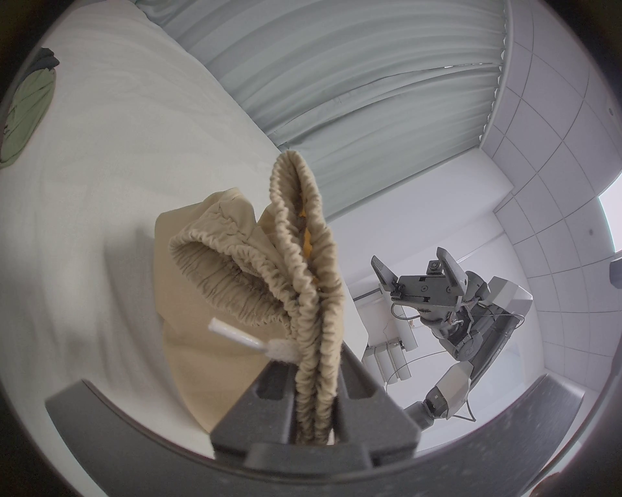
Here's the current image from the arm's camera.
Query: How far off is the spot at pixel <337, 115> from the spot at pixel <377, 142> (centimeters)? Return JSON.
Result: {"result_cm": 50.3}
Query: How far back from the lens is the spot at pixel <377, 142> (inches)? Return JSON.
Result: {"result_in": 51.1}
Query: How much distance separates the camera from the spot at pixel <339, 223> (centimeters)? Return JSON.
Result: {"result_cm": 215.8}
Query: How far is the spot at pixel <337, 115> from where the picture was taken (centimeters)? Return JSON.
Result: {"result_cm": 100.4}
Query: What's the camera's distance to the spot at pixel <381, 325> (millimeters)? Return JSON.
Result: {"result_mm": 2343}
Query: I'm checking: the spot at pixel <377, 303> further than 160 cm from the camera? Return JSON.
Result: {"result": true}
